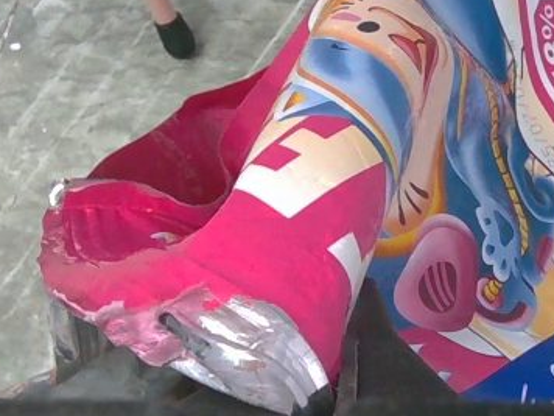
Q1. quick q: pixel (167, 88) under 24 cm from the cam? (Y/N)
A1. N

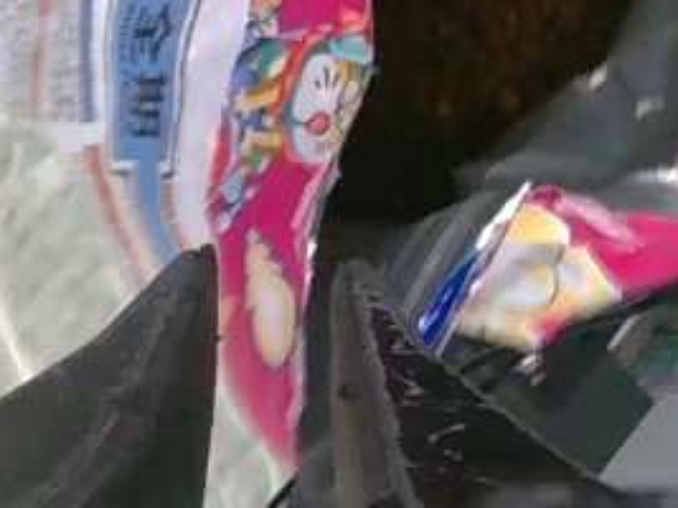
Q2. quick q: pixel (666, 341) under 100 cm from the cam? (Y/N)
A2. Y

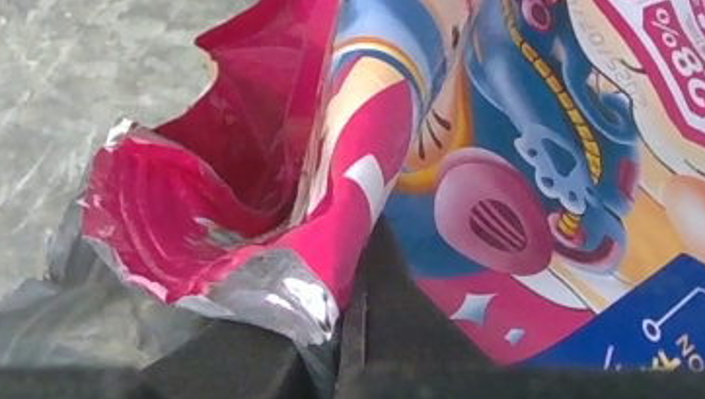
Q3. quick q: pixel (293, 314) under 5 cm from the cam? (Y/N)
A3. N

